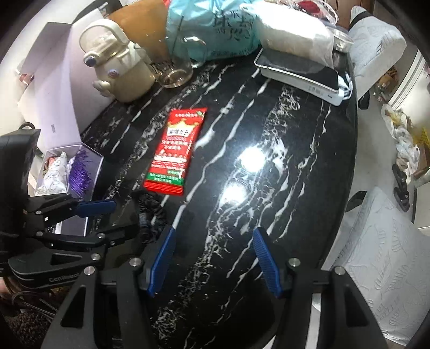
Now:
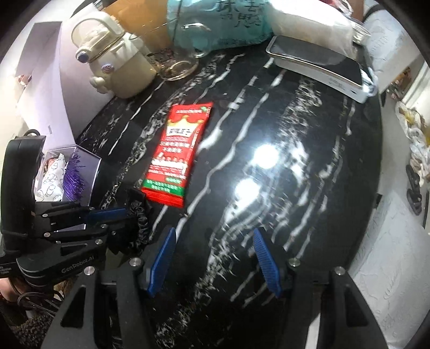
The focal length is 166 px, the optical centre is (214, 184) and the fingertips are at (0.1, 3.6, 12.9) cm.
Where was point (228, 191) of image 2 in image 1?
[221, 181]
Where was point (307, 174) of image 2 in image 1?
[287, 165]
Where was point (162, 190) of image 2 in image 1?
[164, 181]
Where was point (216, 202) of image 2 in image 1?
[211, 190]
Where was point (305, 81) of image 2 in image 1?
[287, 88]
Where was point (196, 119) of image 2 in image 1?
[193, 121]
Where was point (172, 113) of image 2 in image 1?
[171, 116]
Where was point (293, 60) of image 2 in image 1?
[276, 71]
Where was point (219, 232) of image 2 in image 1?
[214, 215]
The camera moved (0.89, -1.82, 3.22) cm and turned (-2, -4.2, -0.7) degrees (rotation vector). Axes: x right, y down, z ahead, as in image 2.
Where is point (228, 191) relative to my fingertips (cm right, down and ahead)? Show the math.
Match in image 1: (221, 181)
Lens distortion: small
Corrected for the turn = (221, 181) rotated by (2, 4.2, 0.7) degrees = (233, 175)
Parallax in y = 175 - 191 = -16 px
Pixels from centre = 175 - 184 = -9 px
Depth = (focal length · move down - pixels from centre · move ahead) / parallax = (166 · (-1.82) - (-9) · 3.22) / (-16) = (-302.12 - (-28.98)) / (-16) = -273.14 / (-16) = 17.1 cm
Right of the camera = (x - centre x) · depth / focal length = (228 - 214) · 17.1 / 166 = 1.4 cm
Down from the camera = (y - centre y) · depth / focal length = (191 - 184) · 17.1 / 166 = 0.7 cm
From the fingertips = (right, down, depth) - fingertips = (1.4, 0.7, 17.1) - (0.1, 3.6, 12.9) = (1.3, -2.9, 4.2) cm
Between the fingers? no
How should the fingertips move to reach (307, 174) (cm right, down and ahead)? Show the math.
Match in image 1: (287, 165)
Lens distortion: large, but it has little effect on this depth
Corrected for the turn = (287, 165) rotated by (2, 4.2, 0.7) degrees = (303, 159)
Parallax in y = 159 - 174 = -15 px
Pixels from centre = 159 - 184 = -25 px
Depth = (focal length · move down - pixels from centre · move ahead) / parallax = (166 · (-1.82) - (-25) · 3.22) / (-15) = (-302.12 - (-80.5)) / (-15) = -221.62 / (-15) = 14.8 cm
Right of the camera ≈ 9.3 cm
Down from the camera ≈ -1.0 cm
From the fingertips = (right, down, depth) - fingertips = (9.3, -1.0, 14.8) - (0.1, 3.6, 12.9) = (9.2, -4.6, 1.9) cm
Between the fingers? no
